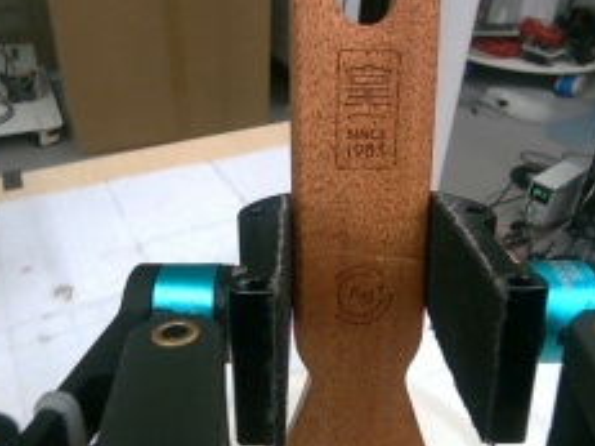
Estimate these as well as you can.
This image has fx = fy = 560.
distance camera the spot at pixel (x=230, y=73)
About 2111 mm from the camera.
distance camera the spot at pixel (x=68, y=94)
About 1898 mm from the camera.
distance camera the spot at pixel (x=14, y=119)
About 2022 mm from the camera.
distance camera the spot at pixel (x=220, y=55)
About 2058 mm from the camera.
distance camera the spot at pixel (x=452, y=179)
About 2102 mm from the camera.
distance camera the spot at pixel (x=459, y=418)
About 381 mm from the camera.
